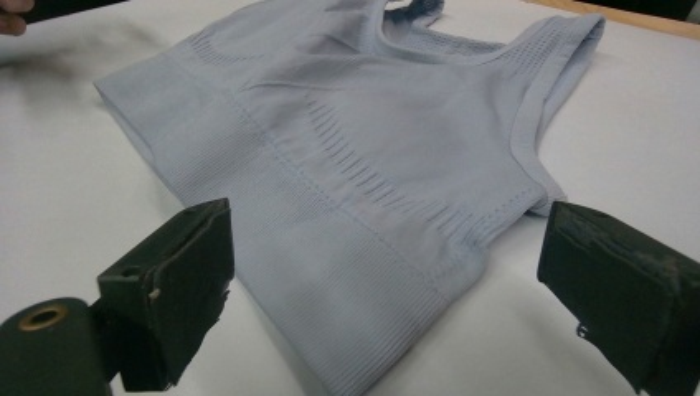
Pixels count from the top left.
Give me the range from the camera to the spot at pixel (322,55). Report lengths in millimetres. 245
Give me the range from the camera to the spot at pixel (520,297). Report lengths in millimetres. 154
Give me the range from the camera to the spot at pixel (581,56). Report lengths in millimetres. 275
